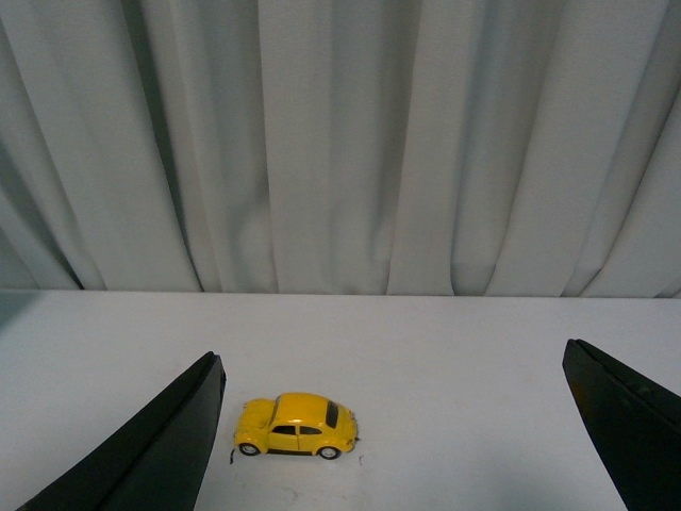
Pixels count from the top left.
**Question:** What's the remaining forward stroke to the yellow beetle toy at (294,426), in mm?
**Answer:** About 159 mm, forward only.

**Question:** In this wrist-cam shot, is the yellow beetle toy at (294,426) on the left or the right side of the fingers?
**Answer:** I'd say left.

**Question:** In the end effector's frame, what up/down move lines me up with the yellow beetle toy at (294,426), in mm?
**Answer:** Shift 225 mm down.

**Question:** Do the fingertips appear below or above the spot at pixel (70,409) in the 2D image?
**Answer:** The fingertips appear above the spot at pixel (70,409) in the 2D image.

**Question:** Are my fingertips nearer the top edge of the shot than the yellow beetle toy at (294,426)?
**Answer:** Yes.

